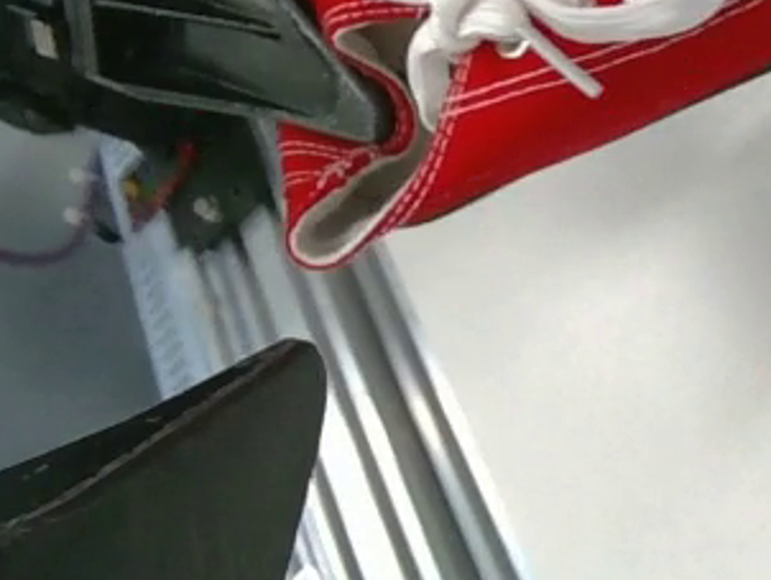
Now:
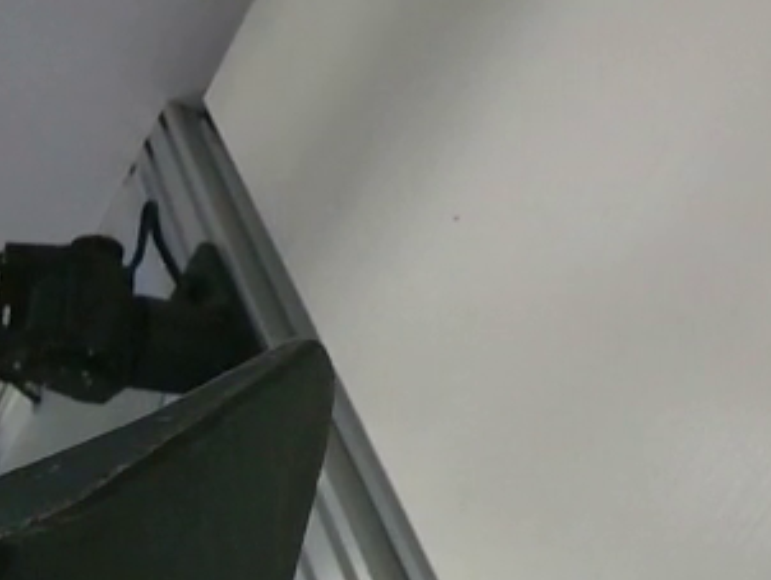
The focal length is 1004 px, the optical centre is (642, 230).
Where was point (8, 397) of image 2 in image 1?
out of view
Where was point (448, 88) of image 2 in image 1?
out of view
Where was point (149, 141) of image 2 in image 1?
out of view
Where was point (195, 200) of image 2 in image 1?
out of view
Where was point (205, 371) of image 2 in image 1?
[173, 125]
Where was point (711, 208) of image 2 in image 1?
out of view
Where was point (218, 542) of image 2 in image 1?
on the gripper
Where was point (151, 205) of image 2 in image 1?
out of view
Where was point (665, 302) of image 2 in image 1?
out of view
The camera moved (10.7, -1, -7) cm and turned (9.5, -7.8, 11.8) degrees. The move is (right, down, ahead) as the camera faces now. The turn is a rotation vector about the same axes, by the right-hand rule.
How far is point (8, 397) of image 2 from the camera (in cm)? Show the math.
Match in image 1: out of view, so can't triangulate
Estimated depth ~ 97.7 cm
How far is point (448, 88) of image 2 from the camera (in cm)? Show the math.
Match in image 1: out of view, so can't triangulate
Estimated depth ~ 59.2 cm
